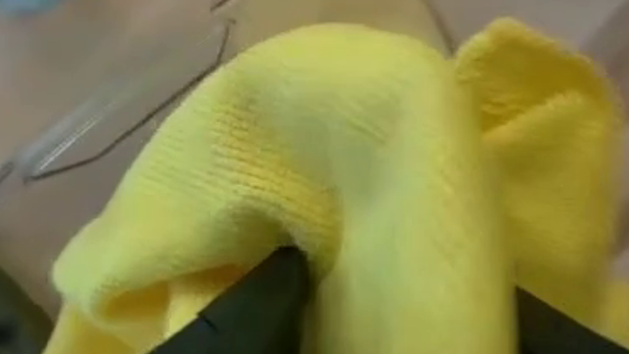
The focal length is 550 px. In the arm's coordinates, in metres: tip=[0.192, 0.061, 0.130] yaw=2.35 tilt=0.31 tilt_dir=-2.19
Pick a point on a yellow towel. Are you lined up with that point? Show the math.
Yellow towel: pixel (407, 293)
Spot straight below the gripper: (373, 276)
Gap right in the image ≈ 0.004 m
Gap up in the image ≈ 0.003 m
Image right, in the arm's axes = (cos(yaw), sin(yaw)) = (cos(2.35), sin(2.35)) = (-0.703, 0.711)
Image up, in the arm's axes = (-sin(yaw), cos(yaw)) = (-0.711, -0.703)
Move = gap right · image right + gap up · image up = 0.004 · (-0.703, 0.711) + 0.003 · (-0.711, -0.703) = (-0.005, 0.001) m
Target = tip + move = (0.192, 0.061) + (-0.005, 0.001) = (0.187, 0.062) m
Distance to move = √((-0.005)² + 0.001²) = 0.005 m
Lined up (within 0.02 m)? 0.005 < 0.02, so yes
